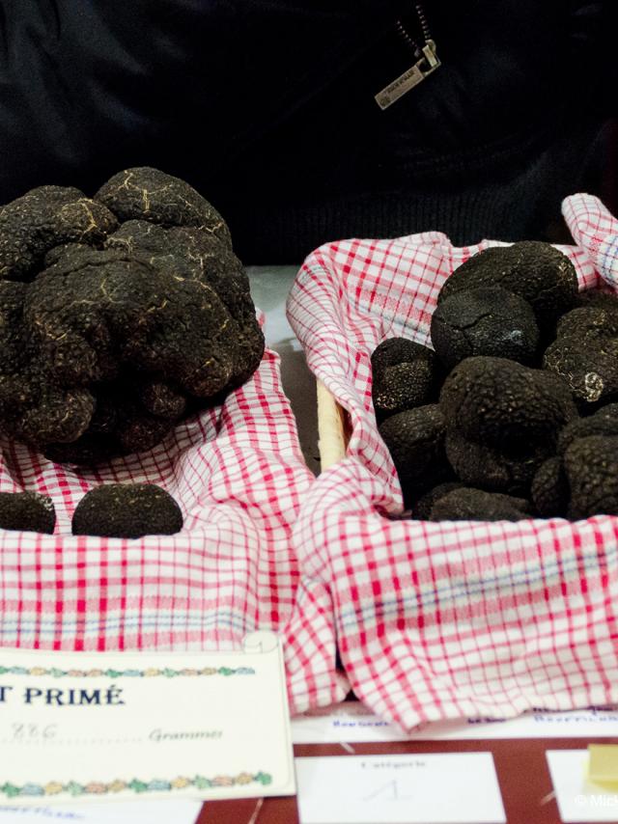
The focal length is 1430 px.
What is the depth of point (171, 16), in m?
0.592
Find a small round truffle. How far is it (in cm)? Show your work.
Position in the image: (521, 277)
Edge pixels: (455, 269), (576, 285)
Size in the image = sqrt((576 - 455)**2 + (285 - 269)**2) = 122 px
True size ~ 4.9 cm
Distance from the camera = focal length * true size / size in the image = 1430 * 4.9 / 122 = 57.4 cm
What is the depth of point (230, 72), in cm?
61.4
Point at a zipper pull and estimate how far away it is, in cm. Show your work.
Position in the image: (409, 77)
Edge pixels: (379, 105), (435, 53)
Size in the image = sqrt((435 - 379)**2 + (105 - 53)**2) = 76 px
True size ~ 3.6 cm
Distance from the camera = focal length * true size / size in the image = 1430 * 3.6 / 76 = 67.7 cm
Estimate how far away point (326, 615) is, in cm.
46.8
